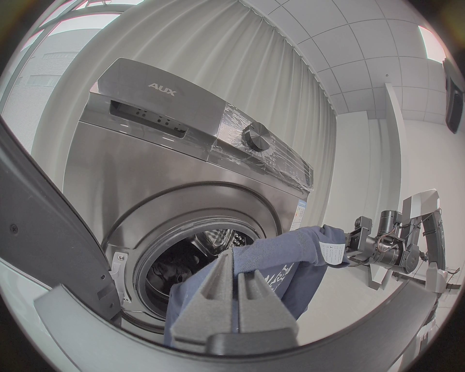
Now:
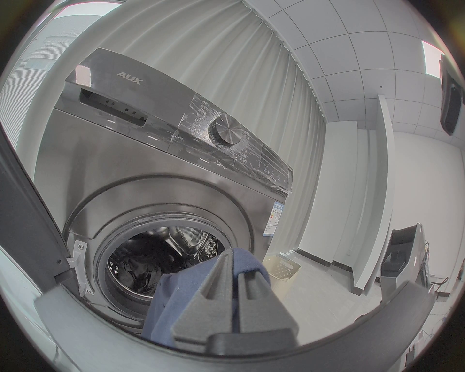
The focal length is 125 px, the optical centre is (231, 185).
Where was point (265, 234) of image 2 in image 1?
[290, 231]
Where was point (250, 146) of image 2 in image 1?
[277, 149]
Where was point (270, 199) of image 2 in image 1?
[295, 198]
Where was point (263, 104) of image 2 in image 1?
[273, 102]
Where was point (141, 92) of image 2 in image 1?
[176, 103]
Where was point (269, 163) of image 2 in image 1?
[293, 164]
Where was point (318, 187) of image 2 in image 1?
[332, 181]
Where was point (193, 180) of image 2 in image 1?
[230, 186]
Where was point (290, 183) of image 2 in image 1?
[311, 181]
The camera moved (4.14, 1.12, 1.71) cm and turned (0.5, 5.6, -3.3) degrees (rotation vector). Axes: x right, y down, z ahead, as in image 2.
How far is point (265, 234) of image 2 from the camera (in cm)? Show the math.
In image 1: (290, 231)
Lens distortion: too large to triangulate
Estimated depth ≈ 35.5 cm
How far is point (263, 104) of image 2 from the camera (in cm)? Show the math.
In image 1: (273, 102)
Lens distortion: too large to triangulate
Estimated depth ≈ 97.5 cm
